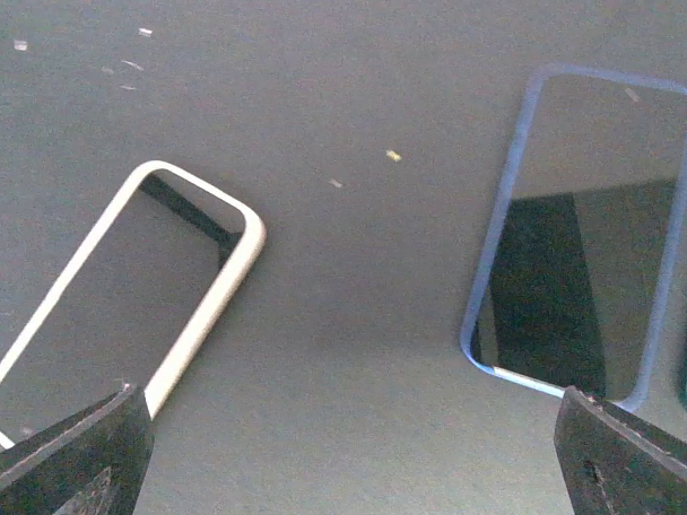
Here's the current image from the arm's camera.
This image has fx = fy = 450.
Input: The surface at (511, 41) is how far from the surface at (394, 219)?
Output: 11.4 cm
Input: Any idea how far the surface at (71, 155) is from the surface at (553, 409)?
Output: 28.2 cm
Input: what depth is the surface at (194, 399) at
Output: 20.7 cm
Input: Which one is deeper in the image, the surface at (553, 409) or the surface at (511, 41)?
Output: the surface at (511, 41)
